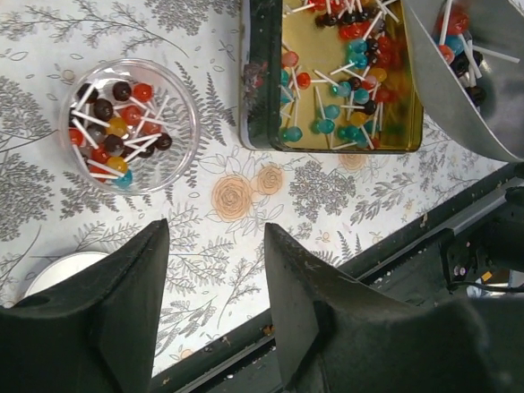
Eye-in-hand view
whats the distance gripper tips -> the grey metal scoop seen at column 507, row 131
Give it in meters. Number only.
0.216
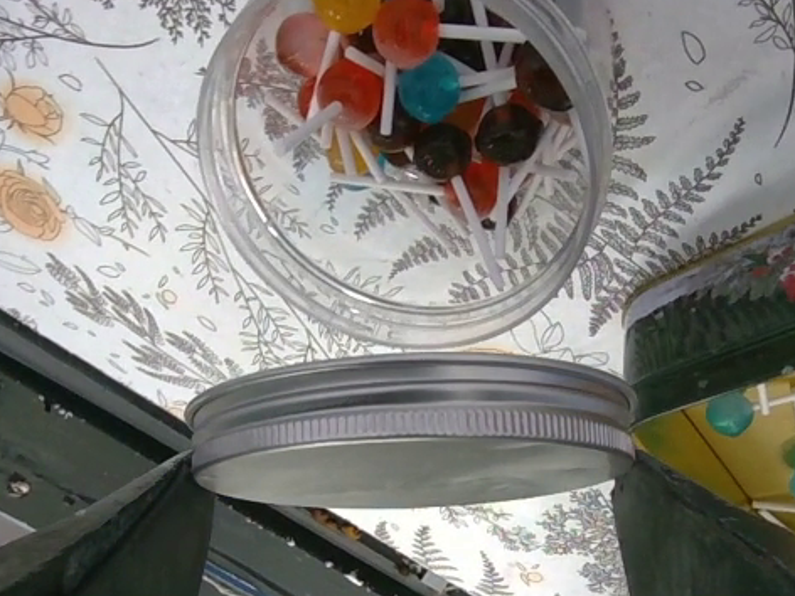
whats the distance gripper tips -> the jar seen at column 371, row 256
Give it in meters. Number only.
0.103
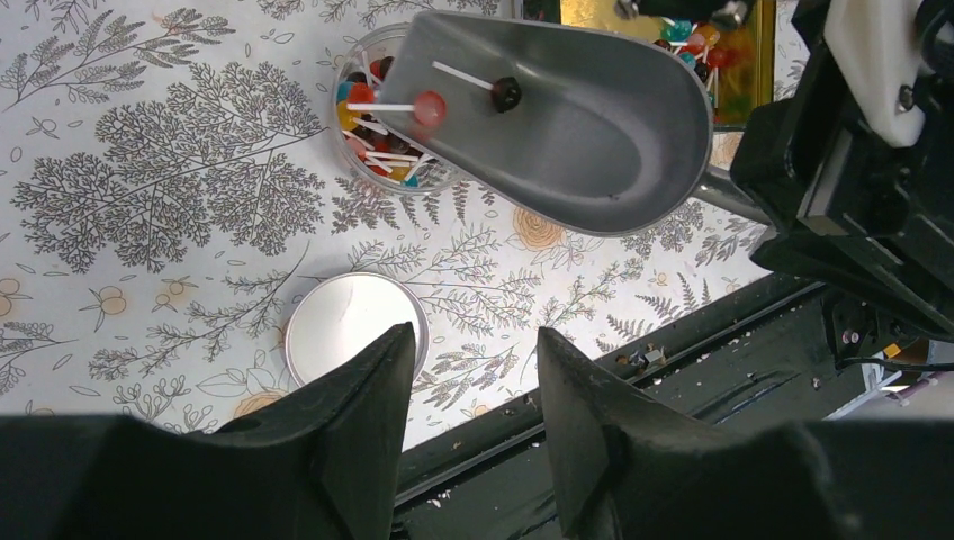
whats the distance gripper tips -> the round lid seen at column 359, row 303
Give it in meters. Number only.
0.165
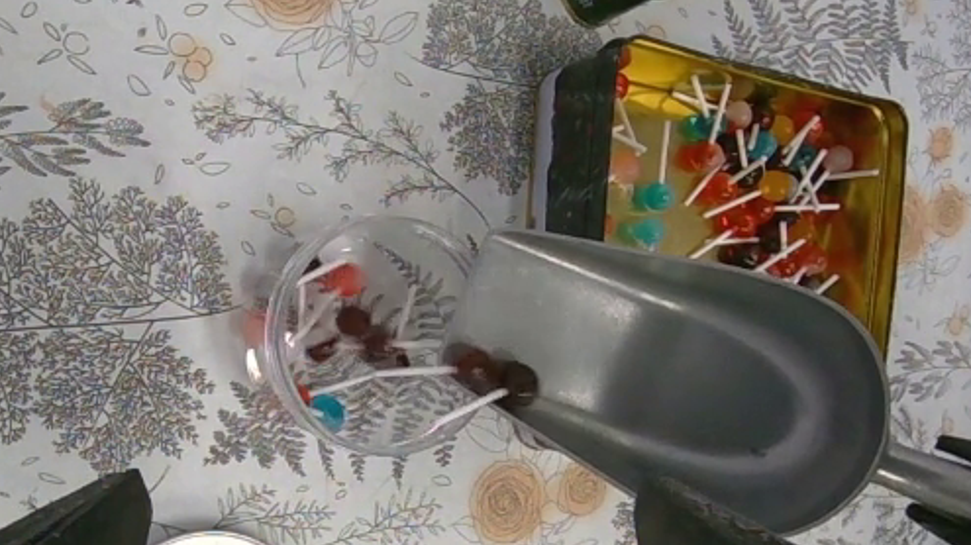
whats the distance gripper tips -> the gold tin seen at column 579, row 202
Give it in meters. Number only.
0.224
